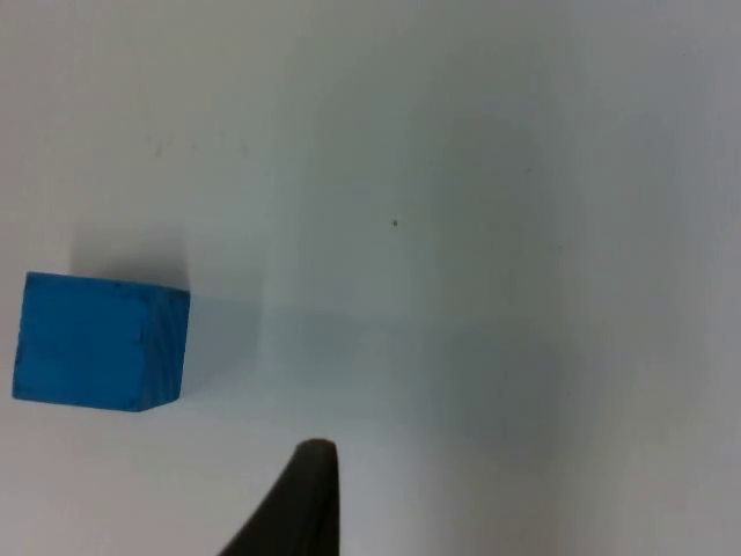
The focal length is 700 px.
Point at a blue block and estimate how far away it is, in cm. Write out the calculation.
Position in the image: (101, 342)
Endpoints: (94, 407), (108, 280)
Span in pixels = √((108 − 94)² + (407 − 280)²) = 128 px
Real span ≈ 4.8 cm
Distance from the camera = focal length × real span ÷ span in pixels = 700 × 4.8 ÷ 128 = 26.2 cm
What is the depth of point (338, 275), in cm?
31.4
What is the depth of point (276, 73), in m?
0.322
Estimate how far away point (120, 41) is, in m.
0.327
